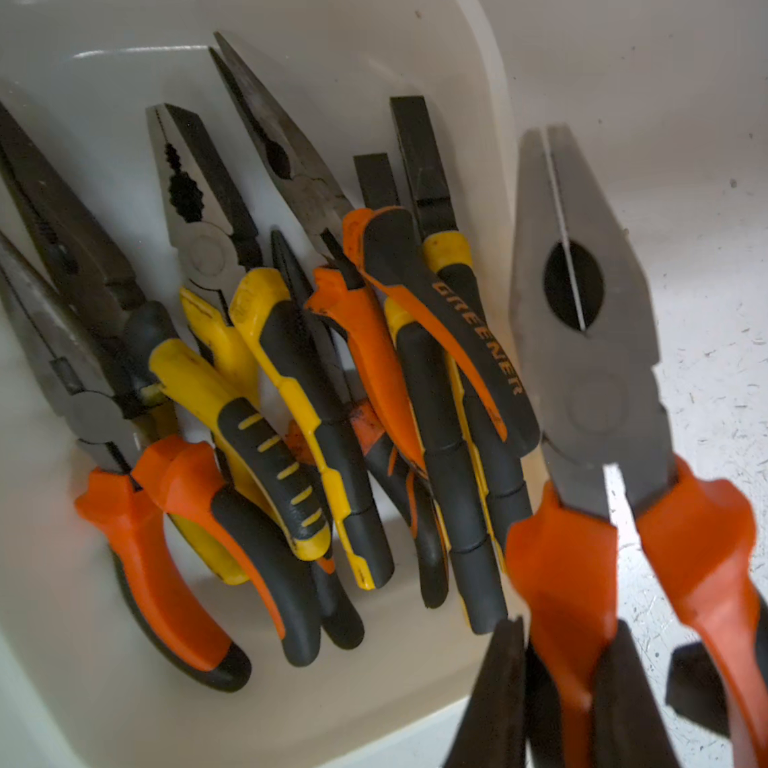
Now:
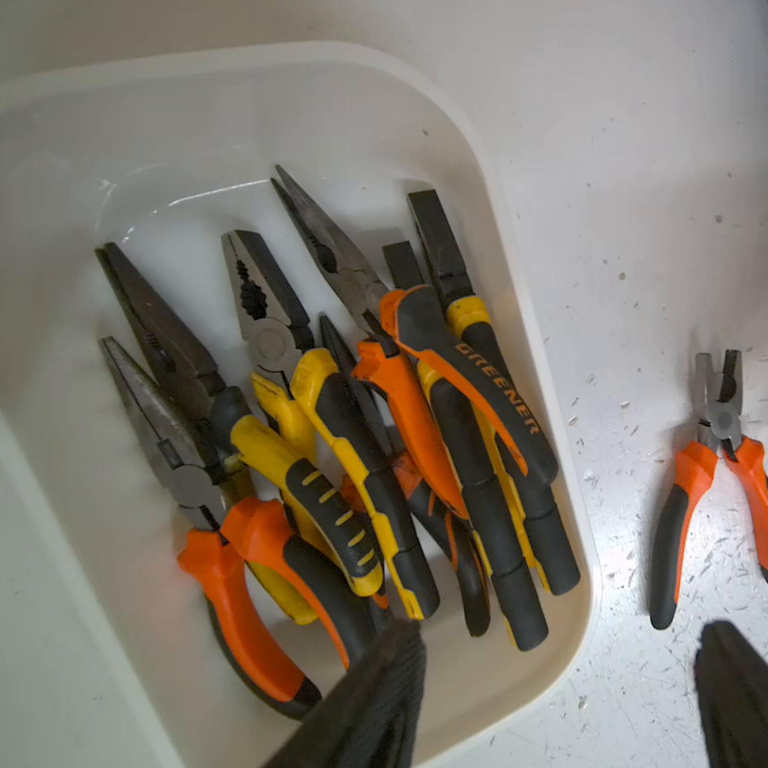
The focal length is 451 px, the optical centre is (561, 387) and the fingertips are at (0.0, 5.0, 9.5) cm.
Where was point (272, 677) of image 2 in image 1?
[191, 643]
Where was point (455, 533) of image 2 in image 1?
[417, 497]
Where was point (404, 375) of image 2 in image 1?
[368, 313]
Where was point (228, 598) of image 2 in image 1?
[140, 552]
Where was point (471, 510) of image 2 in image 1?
[432, 478]
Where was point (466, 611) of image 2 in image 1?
[423, 581]
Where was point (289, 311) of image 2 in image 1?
[231, 217]
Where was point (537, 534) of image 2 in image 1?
[501, 513]
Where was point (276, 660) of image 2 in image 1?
[198, 623]
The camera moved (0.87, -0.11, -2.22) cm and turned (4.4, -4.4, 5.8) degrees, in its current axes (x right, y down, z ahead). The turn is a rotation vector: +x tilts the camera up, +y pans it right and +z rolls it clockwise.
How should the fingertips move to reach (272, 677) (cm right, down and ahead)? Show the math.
Same point in image 1: (191, 643)
Lens distortion: small, but non-square pixels can throw off triangulation
Depth ≈ 18.7 cm
Right of the camera ≈ -12.0 cm
Down from the camera ≈ 11.3 cm
Offset = (right, down, depth) - fingertips = (-12.0, 11.3, 18.7) - (0.0, 5.0, 9.5) = (-12.0, 6.3, 9.2) cm
If I closed now, would that point be between the fingertips? no
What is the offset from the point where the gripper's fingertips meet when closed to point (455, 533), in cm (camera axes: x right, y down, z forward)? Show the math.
Same point in image 1: (417, 497)
Lens distortion: small, but non-square pixels can throw off triangulation
Depth ≈ 21.8 cm
Right of the camera ≈ -5.1 cm
Down from the camera ≈ 6.6 cm
Offset = (right, down, depth) - fingertips = (-5.1, 6.6, 21.8) - (0.0, 5.0, 9.5) = (-5.1, 1.6, 12.3) cm
If I closed now, would that point be between the fingertips? no
